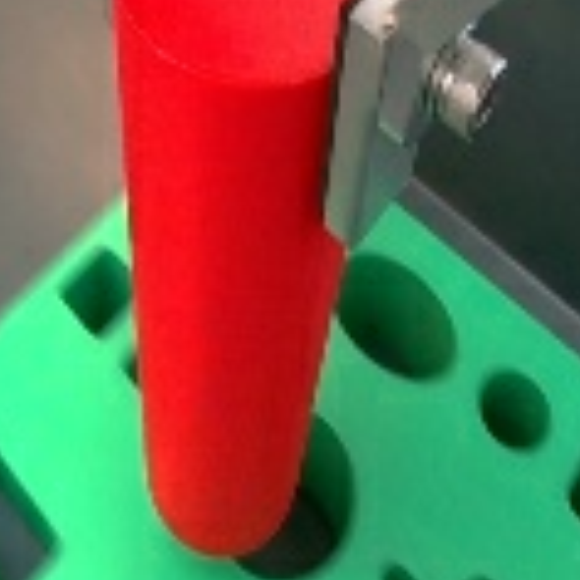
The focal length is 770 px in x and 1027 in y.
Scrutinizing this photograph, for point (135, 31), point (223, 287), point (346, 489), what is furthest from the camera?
point (346, 489)

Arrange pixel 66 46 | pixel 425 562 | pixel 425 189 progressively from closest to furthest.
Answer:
pixel 425 562
pixel 425 189
pixel 66 46

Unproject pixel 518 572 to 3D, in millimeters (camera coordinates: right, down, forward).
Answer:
(76, 71, 269)

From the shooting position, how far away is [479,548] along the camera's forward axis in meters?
0.271

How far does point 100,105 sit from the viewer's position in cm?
42.4

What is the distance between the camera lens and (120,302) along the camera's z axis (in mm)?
333

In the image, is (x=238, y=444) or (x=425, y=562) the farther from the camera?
(x=425, y=562)

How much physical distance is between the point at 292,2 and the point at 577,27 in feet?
0.760

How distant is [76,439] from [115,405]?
1.7 cm

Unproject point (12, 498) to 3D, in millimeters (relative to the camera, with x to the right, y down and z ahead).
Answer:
(-112, 64, 303)

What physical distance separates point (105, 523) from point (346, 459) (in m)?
0.088

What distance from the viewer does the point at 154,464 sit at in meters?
0.220

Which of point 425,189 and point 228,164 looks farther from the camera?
point 425,189

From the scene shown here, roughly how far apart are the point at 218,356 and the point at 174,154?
44 millimetres

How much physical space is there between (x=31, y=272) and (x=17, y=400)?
3.89 inches

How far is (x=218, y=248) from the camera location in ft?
0.484

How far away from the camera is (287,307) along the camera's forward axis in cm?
16.4

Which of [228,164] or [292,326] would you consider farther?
[292,326]

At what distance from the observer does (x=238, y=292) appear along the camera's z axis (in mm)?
156

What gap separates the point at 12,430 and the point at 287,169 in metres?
0.182

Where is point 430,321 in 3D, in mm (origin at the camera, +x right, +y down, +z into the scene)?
(57, 10, 328)

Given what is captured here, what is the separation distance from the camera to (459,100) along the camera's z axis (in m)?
0.117

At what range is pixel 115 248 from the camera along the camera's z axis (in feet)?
1.042
